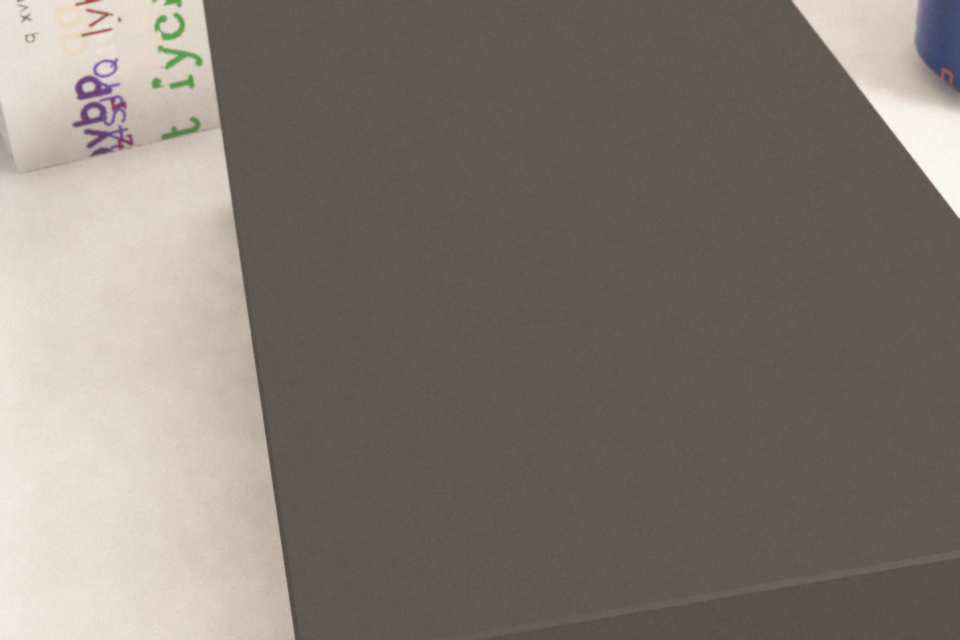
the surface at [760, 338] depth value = 0.34m.
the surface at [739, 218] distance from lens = 0.37m.
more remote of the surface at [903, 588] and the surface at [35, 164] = The surface at [35, 164].
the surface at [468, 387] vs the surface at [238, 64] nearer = The surface at [468, 387].
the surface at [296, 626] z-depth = 0.28m.
